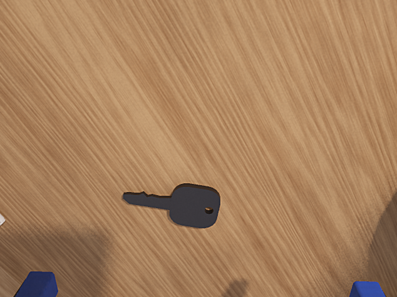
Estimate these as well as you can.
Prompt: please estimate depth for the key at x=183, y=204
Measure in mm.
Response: 162 millimeters

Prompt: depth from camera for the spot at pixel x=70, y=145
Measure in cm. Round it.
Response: 15 centimeters

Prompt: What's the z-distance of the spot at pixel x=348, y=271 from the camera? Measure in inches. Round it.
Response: 7 inches

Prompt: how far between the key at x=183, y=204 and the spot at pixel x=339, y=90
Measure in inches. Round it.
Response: 3 inches

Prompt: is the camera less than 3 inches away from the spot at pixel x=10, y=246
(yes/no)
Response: no

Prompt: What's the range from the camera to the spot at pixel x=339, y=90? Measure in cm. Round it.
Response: 14 centimeters

